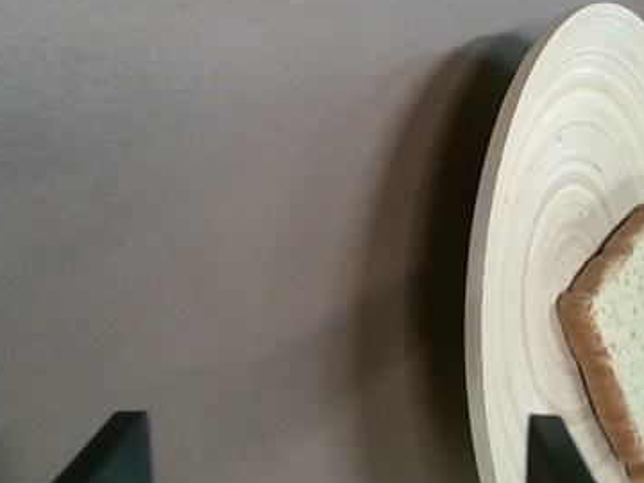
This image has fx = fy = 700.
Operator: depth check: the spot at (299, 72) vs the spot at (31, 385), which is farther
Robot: The spot at (299, 72).
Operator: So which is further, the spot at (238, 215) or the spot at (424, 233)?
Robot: The spot at (424, 233).
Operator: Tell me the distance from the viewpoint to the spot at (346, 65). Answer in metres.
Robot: 0.251 m.
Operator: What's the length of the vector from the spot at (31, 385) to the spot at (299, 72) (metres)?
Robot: 0.126 m.
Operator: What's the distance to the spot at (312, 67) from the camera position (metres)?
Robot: 0.238 m.
